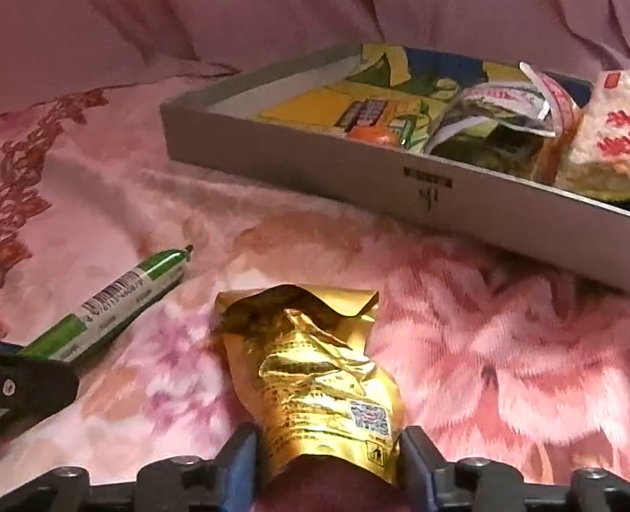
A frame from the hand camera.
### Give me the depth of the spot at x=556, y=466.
Approx. 15.3 cm.

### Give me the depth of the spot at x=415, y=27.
Approx. 58.9 cm.

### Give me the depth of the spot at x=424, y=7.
Approx. 57.5 cm.

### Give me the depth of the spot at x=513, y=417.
Approx. 17.3 cm.

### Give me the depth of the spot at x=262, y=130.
Approx. 28.8 cm.

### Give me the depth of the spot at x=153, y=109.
Approx. 41.8 cm.

